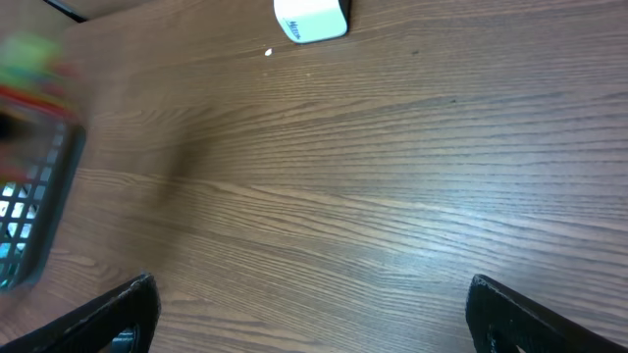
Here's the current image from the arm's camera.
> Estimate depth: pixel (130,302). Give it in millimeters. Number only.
81
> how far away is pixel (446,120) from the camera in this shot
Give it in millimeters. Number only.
342
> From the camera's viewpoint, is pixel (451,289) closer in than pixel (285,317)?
Yes.
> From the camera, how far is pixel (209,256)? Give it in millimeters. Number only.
443
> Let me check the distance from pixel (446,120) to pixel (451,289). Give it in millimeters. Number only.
174
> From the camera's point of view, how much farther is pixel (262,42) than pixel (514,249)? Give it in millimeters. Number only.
212
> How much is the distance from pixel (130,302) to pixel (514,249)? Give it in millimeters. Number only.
311
